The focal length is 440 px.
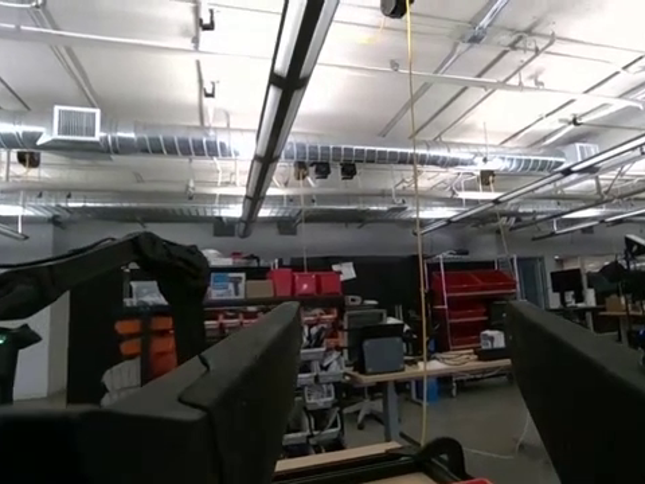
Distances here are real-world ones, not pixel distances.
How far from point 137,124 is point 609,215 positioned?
16.847 feet

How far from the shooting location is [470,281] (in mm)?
4903

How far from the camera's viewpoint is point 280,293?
7.841 ft

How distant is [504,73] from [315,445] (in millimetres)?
2900

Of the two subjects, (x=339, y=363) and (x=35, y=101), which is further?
(x=35, y=101)

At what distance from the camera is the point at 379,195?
4.860 meters

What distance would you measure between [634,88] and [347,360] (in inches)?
129.01

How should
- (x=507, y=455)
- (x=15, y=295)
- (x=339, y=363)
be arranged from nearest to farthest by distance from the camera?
1. (x=15, y=295)
2. (x=339, y=363)
3. (x=507, y=455)

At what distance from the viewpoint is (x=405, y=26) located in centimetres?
272.7

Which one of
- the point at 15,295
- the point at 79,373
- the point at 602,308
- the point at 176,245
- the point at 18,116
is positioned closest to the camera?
the point at 15,295

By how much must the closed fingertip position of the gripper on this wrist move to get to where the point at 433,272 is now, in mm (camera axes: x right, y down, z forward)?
(1272, 330, 4860)

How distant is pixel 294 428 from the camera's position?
2264 mm

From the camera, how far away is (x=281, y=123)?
2650mm

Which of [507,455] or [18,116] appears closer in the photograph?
[507,455]

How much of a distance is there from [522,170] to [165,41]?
128.75 inches

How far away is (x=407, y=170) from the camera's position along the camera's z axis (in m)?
4.607

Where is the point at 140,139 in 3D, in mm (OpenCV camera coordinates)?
(-1349, -769, 3380)

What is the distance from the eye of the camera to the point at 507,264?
5.088 m

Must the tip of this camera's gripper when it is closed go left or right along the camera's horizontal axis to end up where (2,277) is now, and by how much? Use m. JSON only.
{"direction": "left", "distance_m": 0.364}

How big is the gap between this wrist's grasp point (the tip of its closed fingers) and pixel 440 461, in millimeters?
795

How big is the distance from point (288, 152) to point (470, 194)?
229.5 cm

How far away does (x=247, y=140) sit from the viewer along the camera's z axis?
3.526 metres

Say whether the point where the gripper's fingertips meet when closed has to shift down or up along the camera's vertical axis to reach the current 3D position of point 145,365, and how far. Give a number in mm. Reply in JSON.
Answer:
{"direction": "down", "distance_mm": 679}

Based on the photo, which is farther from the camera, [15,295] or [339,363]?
[339,363]

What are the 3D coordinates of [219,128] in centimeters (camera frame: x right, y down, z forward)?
(-79.9, -89.5, 352.1)

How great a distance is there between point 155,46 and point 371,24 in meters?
1.319

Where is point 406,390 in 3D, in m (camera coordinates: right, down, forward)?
(0.890, 1.560, 4.516)
